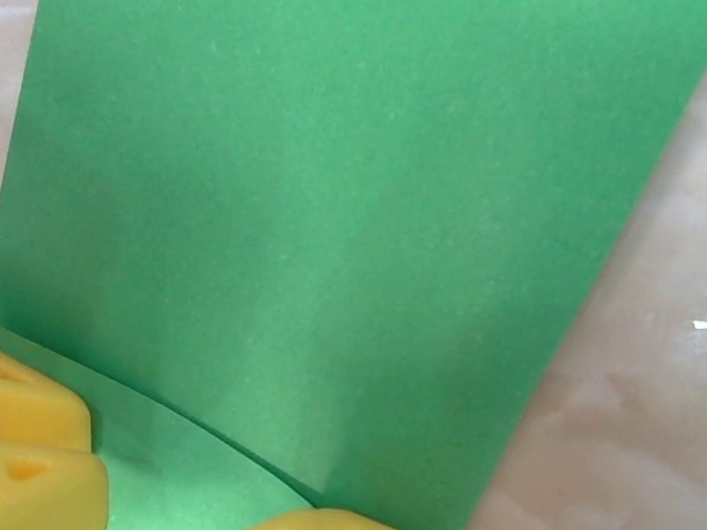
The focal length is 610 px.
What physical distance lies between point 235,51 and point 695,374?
7.5cm

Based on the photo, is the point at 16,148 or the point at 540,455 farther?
the point at 16,148

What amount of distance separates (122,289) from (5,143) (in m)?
0.034

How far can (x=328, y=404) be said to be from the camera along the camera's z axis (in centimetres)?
8.9

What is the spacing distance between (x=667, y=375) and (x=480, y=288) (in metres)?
0.025

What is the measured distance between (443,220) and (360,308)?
0.017m

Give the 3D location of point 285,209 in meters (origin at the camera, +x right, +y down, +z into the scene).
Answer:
(-0.010, -0.008, 0.089)

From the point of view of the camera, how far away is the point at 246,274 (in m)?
0.091

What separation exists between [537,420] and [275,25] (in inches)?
2.56

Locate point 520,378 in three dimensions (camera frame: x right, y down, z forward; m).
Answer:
(0.022, 0.015, 0.081)

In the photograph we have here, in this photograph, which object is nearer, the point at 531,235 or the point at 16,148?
the point at 531,235

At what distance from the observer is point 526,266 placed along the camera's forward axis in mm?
80

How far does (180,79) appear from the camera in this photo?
0.092 metres

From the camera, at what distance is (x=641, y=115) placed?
74mm

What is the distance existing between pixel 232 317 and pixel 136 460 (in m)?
0.033

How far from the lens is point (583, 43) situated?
0.075m

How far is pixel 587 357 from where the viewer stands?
7.8cm

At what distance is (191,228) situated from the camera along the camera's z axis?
9.3 cm

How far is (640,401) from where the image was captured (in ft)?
0.252

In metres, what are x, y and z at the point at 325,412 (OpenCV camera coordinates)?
(-0.004, 0.022, 0.090)
